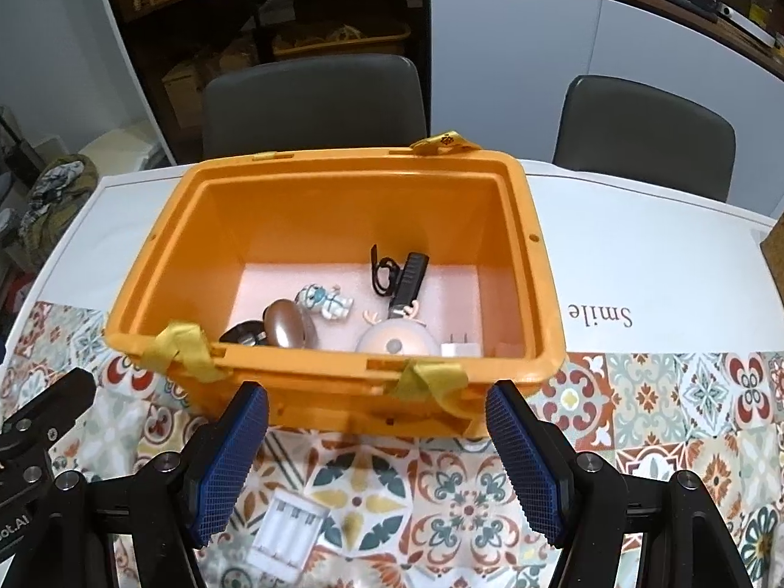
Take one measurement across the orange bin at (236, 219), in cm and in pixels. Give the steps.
True span ~ 23.3 cm
Edge pixels: (334, 149), (334, 430)
Apparent span = 430 - 149 = 281 px
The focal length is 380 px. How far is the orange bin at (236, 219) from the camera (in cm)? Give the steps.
Depth = focal length * true span / apparent span = 380 * 23.3 / 281 = 31.5 cm
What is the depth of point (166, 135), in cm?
102.5
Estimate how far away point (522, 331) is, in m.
0.210
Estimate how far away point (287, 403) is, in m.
0.297
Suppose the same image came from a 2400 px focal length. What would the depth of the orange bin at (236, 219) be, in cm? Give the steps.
Depth = focal length * true span / apparent span = 2400 * 23.3 / 281 = 199.0 cm
